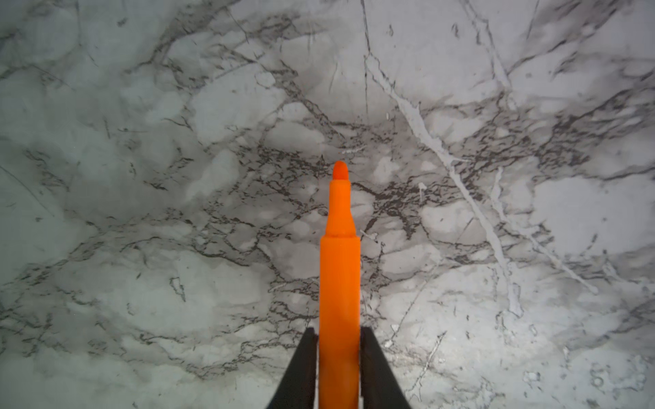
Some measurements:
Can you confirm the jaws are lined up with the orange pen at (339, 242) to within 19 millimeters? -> nope
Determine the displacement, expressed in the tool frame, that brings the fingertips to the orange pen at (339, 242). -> 2 millimeters to the right, 40 millimeters up, 6 millimeters forward
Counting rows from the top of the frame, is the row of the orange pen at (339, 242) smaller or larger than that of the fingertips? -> smaller
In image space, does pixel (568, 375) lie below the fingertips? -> yep
